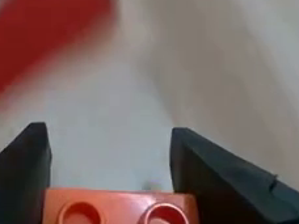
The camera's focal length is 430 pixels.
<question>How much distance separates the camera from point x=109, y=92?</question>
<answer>Around 14.1 cm</answer>
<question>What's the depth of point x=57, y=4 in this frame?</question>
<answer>Around 15.3 cm</answer>
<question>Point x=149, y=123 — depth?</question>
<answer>Around 13.8 cm</answer>
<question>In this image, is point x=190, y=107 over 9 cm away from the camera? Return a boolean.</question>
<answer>True</answer>
